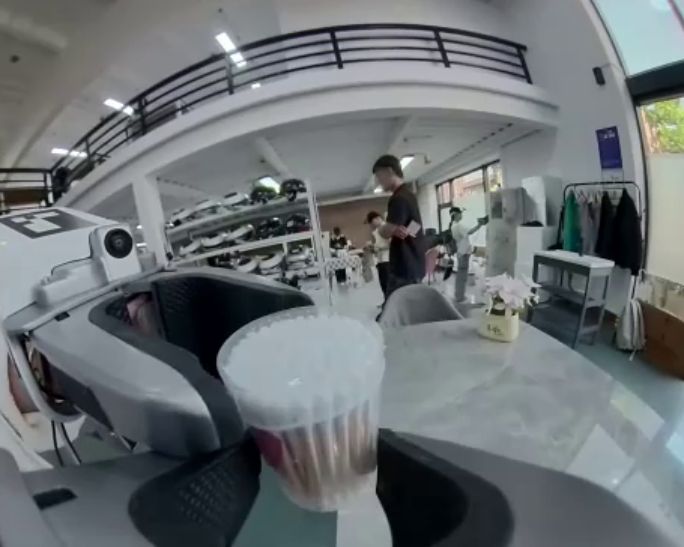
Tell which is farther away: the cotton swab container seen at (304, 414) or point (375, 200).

point (375, 200)

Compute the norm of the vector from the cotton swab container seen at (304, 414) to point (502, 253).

About 401 cm, straight-line.

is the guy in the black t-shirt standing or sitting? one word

Standing

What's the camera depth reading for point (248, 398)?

I'd say 6 cm.

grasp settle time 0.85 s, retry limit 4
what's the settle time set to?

The grasp settle time is 0.85 s.

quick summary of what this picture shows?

A gripper holds a clear ribbed tub of what look like cotton swabs by a marble-look table, with people and loaded shelves in a bright workshop behind.

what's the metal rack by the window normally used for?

It's used for hanging up clothes.

